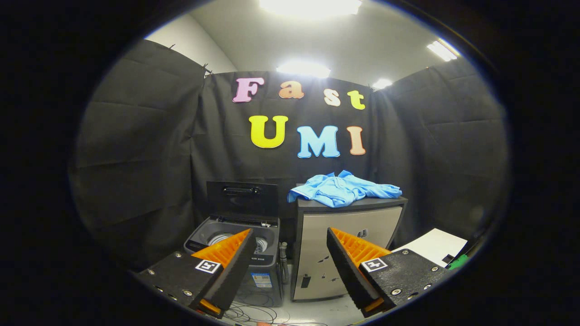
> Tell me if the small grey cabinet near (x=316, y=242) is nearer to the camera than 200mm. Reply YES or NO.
NO
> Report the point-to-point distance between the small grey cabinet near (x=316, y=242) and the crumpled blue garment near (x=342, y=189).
233mm
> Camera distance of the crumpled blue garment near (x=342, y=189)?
510mm
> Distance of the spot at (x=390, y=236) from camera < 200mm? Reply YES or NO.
NO
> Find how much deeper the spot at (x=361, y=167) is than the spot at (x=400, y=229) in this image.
382mm
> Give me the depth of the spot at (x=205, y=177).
1042mm
